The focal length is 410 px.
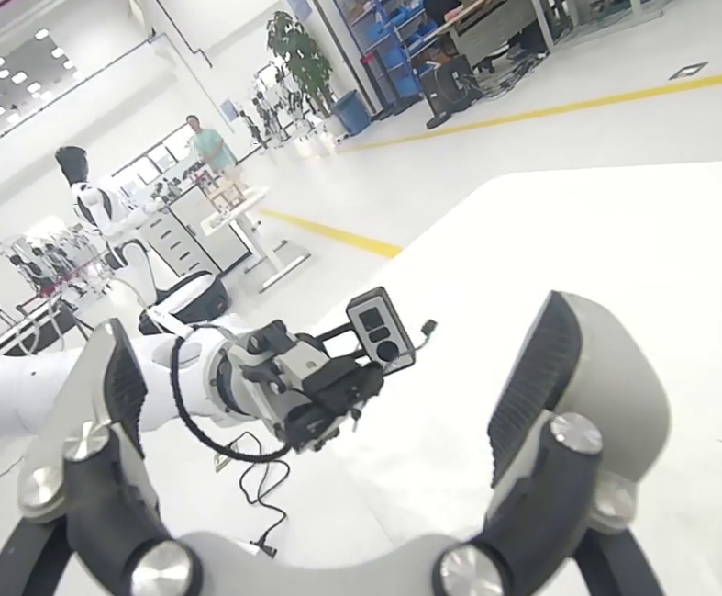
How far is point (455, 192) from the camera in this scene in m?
2.586

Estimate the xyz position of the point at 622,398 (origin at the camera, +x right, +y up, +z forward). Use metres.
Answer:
(0.049, -0.019, 0.083)

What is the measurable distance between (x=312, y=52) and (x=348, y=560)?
18.505 feet

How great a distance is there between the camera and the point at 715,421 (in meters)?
0.332

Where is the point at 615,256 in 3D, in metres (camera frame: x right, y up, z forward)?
(0.294, 0.049, 0.509)

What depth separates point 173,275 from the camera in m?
3.604

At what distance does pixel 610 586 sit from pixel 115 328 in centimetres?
11.5

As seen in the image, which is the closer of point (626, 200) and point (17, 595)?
point (17, 595)

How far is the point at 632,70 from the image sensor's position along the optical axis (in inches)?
101.77

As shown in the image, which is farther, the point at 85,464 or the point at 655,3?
the point at 655,3

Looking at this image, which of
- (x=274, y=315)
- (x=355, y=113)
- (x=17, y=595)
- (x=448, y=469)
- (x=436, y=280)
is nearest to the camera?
(x=17, y=595)

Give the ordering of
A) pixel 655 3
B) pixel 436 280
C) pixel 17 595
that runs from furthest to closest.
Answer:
pixel 655 3 → pixel 436 280 → pixel 17 595

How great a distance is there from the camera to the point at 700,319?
398mm

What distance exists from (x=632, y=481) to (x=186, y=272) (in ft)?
12.877

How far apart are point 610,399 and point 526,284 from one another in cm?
49.8

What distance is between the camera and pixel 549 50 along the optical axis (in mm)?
3747

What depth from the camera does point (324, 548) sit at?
40.7cm

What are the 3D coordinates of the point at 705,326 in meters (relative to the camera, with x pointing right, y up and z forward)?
(0.299, -0.024, 0.391)

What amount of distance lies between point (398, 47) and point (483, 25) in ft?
3.449

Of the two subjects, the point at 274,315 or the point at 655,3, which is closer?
the point at 274,315

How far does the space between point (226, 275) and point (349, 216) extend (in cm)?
136.9

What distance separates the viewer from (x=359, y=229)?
2989mm

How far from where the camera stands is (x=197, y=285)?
297.8cm
